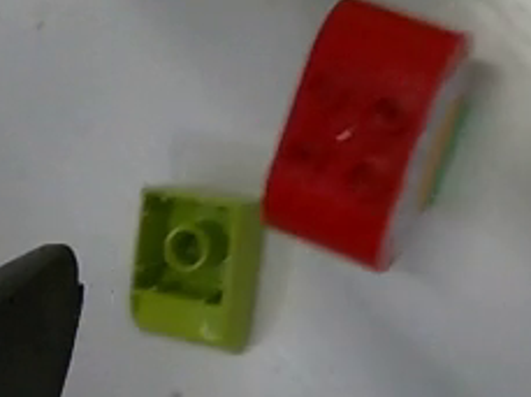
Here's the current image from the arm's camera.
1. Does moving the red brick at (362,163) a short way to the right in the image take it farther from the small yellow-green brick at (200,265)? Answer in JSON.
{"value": "yes"}
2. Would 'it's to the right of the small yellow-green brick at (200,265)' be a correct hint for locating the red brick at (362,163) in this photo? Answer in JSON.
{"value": "yes"}
